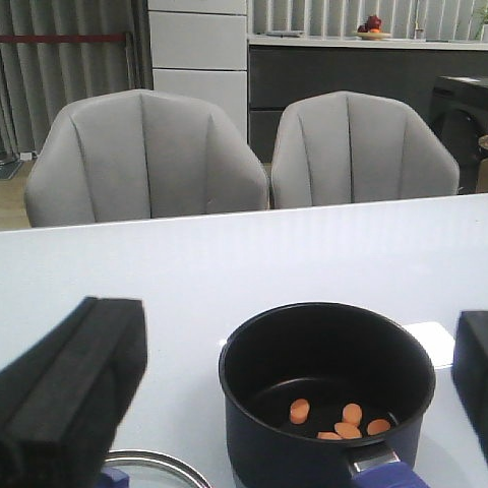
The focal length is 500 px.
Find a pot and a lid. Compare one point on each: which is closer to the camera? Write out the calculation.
Pot: at (330, 355), depth ≈ 48.6 cm
Lid: at (149, 470), depth ≈ 39.9 cm
Compare the depths: 39.9 < 48.6
Closer to the camera: lid
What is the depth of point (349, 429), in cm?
43.6
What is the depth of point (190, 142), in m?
1.14
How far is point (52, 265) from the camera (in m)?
0.70
